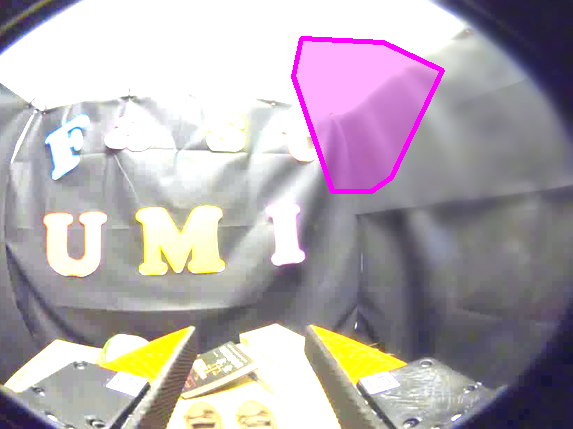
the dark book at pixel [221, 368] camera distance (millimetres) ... 463
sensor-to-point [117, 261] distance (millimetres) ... 710
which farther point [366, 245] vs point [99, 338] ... point [366, 245]
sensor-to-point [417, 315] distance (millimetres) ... 688
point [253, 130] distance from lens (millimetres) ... 1146
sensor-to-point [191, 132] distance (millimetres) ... 1003
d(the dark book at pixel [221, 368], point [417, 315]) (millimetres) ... 741
